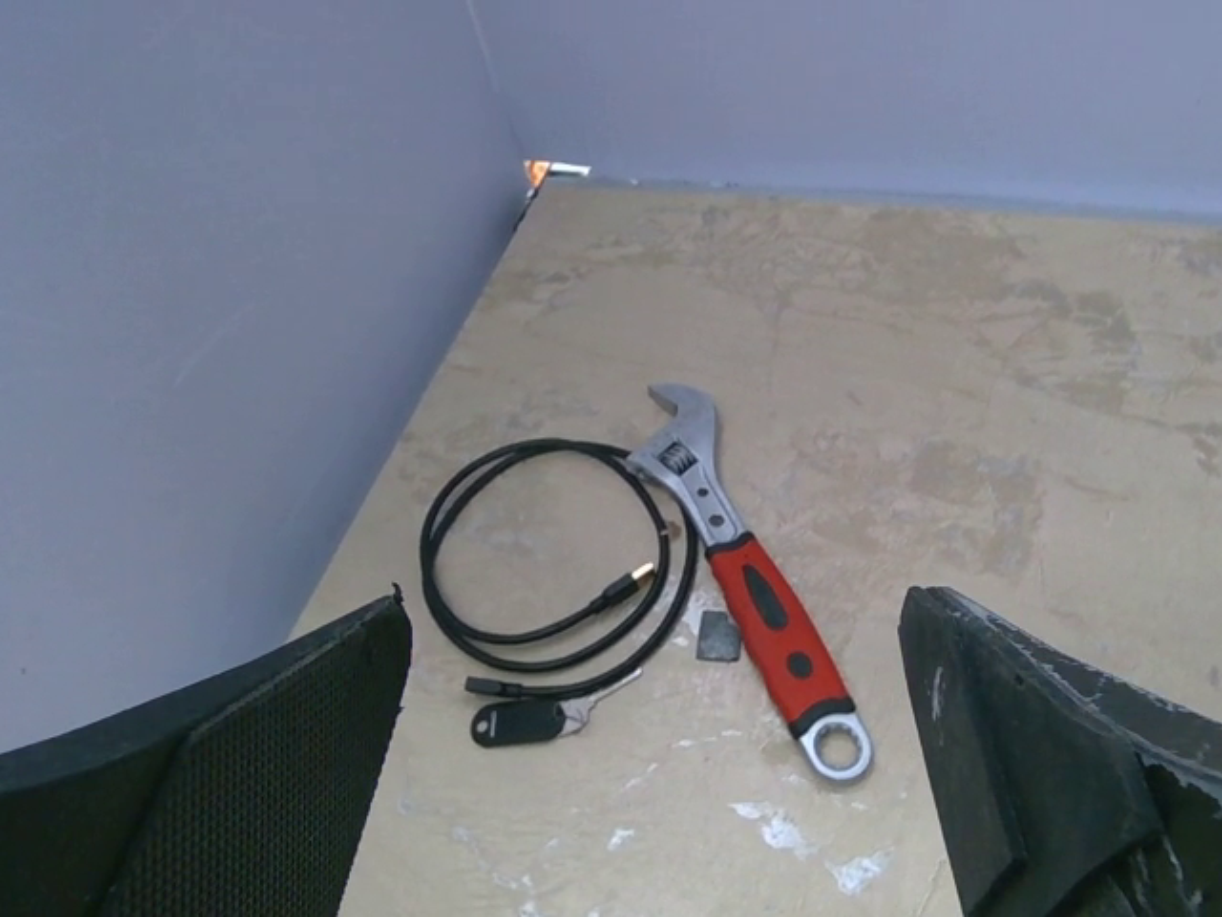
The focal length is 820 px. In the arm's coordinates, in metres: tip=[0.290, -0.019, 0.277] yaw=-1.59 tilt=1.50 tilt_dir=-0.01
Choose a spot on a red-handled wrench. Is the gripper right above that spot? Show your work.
Red-handled wrench: at (673, 459)
Spot straight below the gripper: (763, 889)
Error right in the picture ≈ -0.041 m
Error up in the picture ≈ 0.223 m
Picture right, in the arm's axes = (cos(yaw), sin(yaw)) = (cos(-1.59), sin(-1.59)) = (-0.019, -1.000)
Picture up, in the arm's axes = (-sin(yaw), cos(yaw)) = (1.000, -0.019)
Move = error right × picture right + error up × picture up = -0.041 × (-0.019, -1.000) + 0.223 × (1.000, -0.019) = (0.224, 0.037) m
New position = tip + move = (0.290, -0.019) + (0.224, 0.037) = (0.514, 0.018) m
Distance to move = √(0.224² + 0.037²) = 0.227 m
Lined up (within 0.02 m)? 0.227 ≥ 0.02, so no
